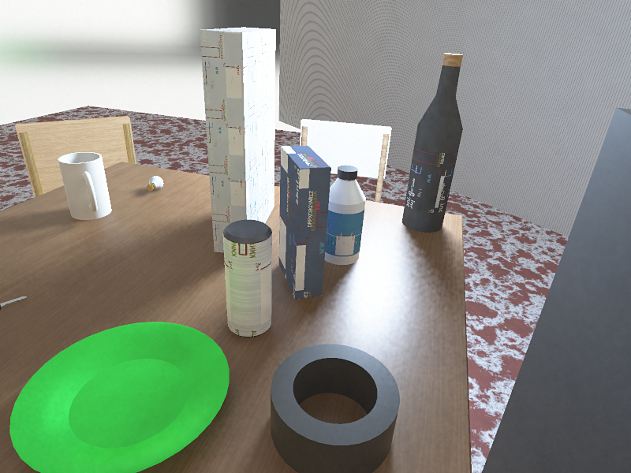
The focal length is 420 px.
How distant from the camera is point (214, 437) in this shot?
1.263 feet

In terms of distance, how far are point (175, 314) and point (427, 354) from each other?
0.31 metres

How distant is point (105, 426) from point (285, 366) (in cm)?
17.0

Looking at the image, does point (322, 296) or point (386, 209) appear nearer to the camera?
point (322, 296)

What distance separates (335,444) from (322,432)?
0.046 feet

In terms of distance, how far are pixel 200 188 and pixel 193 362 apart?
0.54 m

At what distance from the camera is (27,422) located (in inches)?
14.51

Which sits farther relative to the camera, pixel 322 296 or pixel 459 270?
pixel 459 270

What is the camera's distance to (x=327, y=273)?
0.64 metres

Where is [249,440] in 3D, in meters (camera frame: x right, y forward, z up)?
(-0.060, 0.384, -0.184)

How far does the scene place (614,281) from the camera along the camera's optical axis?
616mm

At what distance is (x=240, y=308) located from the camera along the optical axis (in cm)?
48.1

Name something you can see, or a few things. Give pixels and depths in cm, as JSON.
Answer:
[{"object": "can", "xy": [248, 277], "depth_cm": 46.1}, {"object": "bottle", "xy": [345, 217], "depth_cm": 62.7}, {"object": "box", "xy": [303, 219], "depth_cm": 52.4}]

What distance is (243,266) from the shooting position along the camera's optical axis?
45.4 centimetres

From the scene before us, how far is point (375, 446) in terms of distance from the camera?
0.34 meters

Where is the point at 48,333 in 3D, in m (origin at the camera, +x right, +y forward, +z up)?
(-0.310, 0.493, -0.113)

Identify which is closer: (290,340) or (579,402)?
(290,340)

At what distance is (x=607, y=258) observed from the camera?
649mm
